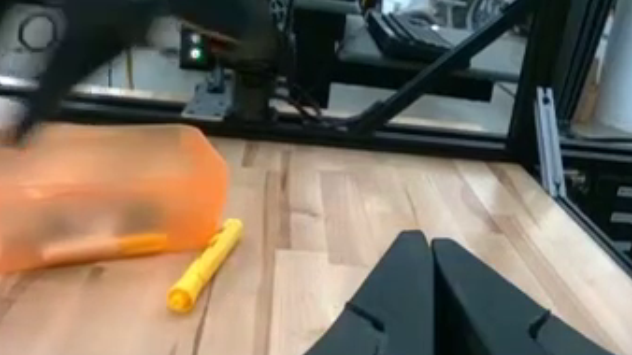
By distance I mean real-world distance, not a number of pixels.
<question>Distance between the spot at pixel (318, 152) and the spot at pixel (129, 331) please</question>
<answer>37.9 cm.</answer>
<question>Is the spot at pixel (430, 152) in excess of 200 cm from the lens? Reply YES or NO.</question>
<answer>NO.</answer>
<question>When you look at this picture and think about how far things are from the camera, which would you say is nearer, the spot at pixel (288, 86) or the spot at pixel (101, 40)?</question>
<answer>The spot at pixel (101, 40).</answer>
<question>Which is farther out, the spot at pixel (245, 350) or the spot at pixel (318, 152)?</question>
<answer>The spot at pixel (318, 152).</answer>
